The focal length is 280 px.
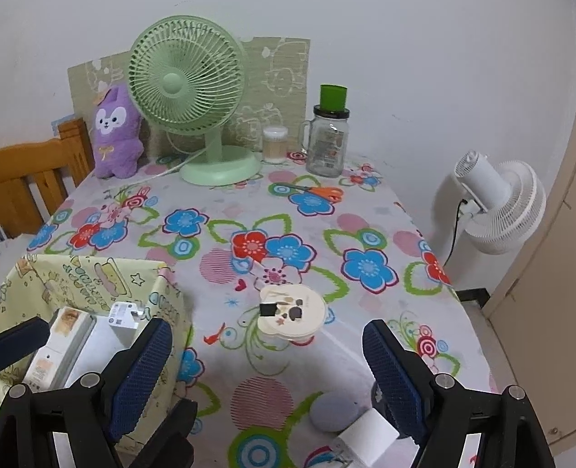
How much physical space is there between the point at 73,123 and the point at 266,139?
483 mm

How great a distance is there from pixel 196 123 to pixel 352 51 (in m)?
0.395

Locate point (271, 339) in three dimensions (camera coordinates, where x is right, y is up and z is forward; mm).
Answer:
(-16, -108, 274)

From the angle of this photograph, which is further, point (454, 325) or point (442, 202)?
point (442, 202)

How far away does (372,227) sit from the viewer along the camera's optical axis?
0.437 meters

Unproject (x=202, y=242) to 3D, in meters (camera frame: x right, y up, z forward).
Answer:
(-0.121, -0.011, 0.385)

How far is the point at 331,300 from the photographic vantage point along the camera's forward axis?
0.319m

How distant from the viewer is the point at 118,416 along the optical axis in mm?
55

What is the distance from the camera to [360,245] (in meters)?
0.402

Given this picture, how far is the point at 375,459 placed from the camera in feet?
0.514

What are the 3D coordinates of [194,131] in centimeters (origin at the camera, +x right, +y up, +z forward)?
(-15.8, 18.1, 44.5)

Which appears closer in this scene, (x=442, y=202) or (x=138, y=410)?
(x=138, y=410)

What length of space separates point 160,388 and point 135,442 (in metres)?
0.052

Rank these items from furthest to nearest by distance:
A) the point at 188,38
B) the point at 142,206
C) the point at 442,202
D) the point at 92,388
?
the point at 442,202 > the point at 142,206 > the point at 188,38 > the point at 92,388

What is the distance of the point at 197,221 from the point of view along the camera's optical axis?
419mm

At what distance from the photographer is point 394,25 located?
482 millimetres

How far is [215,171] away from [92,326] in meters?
0.364

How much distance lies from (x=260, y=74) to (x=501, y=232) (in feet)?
2.212

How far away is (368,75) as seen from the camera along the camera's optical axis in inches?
22.25

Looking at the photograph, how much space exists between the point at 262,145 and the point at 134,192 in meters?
0.290

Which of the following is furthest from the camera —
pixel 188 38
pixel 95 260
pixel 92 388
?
pixel 188 38

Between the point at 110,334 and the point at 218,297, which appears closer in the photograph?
the point at 110,334

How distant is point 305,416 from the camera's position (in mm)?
211
